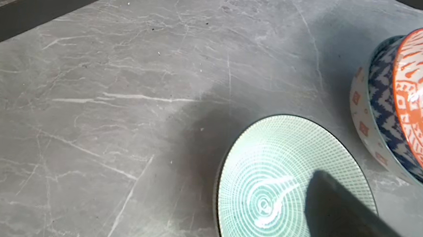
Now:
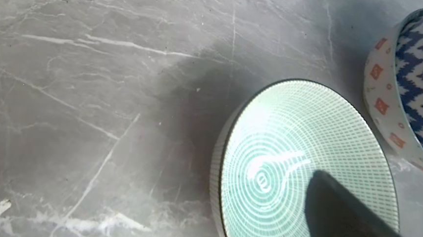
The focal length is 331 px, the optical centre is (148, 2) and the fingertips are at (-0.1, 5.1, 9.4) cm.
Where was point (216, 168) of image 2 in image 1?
[215, 196]
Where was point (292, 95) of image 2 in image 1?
[278, 128]
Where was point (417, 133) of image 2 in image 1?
[394, 151]
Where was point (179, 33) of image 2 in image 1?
[181, 81]
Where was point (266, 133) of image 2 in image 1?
[263, 163]
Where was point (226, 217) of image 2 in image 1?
out of view
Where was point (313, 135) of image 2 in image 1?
[304, 161]
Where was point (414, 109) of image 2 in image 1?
[387, 130]
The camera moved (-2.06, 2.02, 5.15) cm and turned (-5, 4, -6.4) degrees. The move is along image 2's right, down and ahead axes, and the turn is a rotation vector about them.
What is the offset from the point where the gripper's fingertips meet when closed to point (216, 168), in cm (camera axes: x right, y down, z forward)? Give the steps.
Match in image 1: (215, 196)
Lens distortion: small
With the camera's turn undone = (215, 196) rotated by (5, -4, 6.4) degrees = (170, 162)
Disparity in x = 170 - 216 = -46 px
Pixels from centre = 170 - 148 = 22 px
Depth = (focal length * move right - pixels from centre * move ahead) / disparity = (331 * (-2.06) - 22 * 5.15) / (-46) = (-681.86 - 113.3) / (-46) = -795.16 / (-46) = 17.3 cm
Right of the camera: about 3.5 cm
Down from the camera: about 8.2 cm
Offset = (right, down, depth) - fingertips = (3.5, 8.2, 17.3) - (-0.1, 5.1, 9.4) = (3.6, 3.1, 7.9) cm
If I closed now, would that point be between the fingertips? no
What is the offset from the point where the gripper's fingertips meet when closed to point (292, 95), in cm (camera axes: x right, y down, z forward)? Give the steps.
Match in image 1: (278, 128)
Lens distortion: small
With the camera's turn undone = (278, 128) rotated by (5, -4, 6.4) degrees = (236, 105)
Disparity in x = 236 - 292 = -56 px
Pixels from centre = 236 - 148 = 88 px
Depth = (focal length * move right - pixels from centre * move ahead) / disparity = (331 * (-2.06) - 88 * 5.15) / (-56) = (-681.86 - 453.2) / (-56) = -1135.06 / (-56) = 20.3 cm
Right of the camera: about 8.9 cm
Down from the camera: about 5.4 cm
Offset = (right, down, depth) - fingertips = (8.9, 5.4, 20.3) - (-0.1, 5.1, 9.4) = (9.0, 0.3, 10.9) cm
If I closed now, would that point be between the fingertips? no
